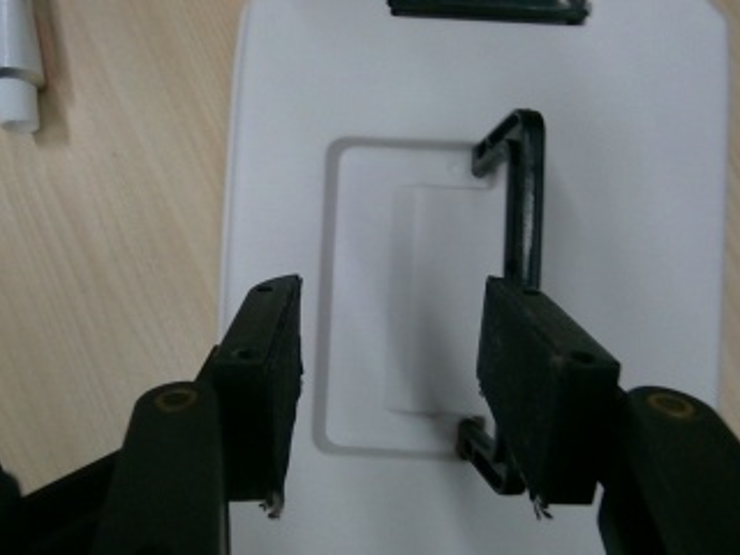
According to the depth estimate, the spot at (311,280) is 177 millimeters from the camera.
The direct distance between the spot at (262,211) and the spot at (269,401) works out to 114 millimeters.
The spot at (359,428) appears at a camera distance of 177 millimeters.
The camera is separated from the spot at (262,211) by 177 millimeters.
